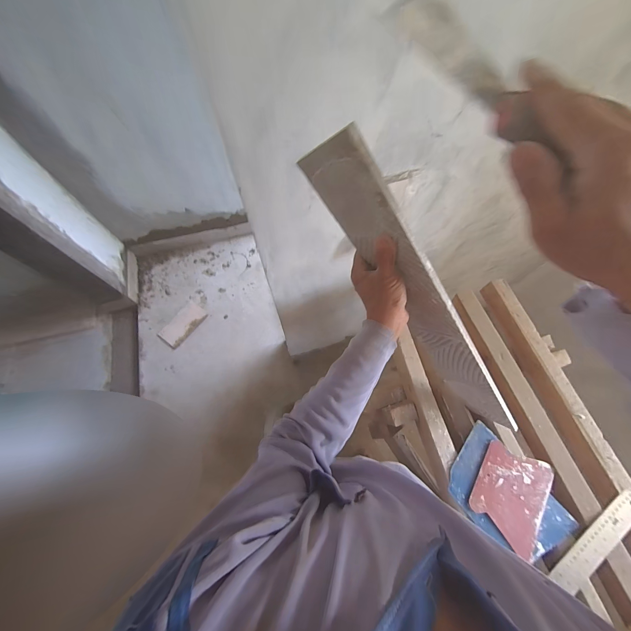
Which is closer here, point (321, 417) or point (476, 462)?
point (321, 417)

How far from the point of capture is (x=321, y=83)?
1.049 feet

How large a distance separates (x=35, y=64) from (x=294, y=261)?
1.104m

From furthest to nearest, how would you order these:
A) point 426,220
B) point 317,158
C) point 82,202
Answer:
point 82,202 → point 426,220 → point 317,158

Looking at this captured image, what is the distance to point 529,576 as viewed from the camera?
200 millimetres

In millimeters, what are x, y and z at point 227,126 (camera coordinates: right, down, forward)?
(-107, -231, 327)

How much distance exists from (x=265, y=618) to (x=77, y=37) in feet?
4.830

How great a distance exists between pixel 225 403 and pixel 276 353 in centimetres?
34.1

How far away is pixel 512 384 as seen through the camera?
583mm

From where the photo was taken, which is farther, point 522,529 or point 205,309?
point 205,309

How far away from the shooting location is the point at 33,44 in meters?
0.824

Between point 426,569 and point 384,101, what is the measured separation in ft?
1.639

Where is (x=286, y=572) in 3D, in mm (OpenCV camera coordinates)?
(-18, 165, 172)

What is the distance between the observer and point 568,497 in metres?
0.496

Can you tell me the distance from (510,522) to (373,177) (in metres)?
0.620

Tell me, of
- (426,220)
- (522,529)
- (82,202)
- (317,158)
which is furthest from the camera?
(82,202)

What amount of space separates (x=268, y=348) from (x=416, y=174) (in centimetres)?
110.0

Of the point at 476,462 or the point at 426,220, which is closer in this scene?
the point at 476,462

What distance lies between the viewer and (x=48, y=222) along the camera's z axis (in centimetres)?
106.4

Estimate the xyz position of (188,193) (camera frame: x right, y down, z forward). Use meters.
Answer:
(-0.707, -0.682, 1.492)

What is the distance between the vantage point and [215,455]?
1239 mm

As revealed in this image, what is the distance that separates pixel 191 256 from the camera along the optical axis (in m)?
1.678

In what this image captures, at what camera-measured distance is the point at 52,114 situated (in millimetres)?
987
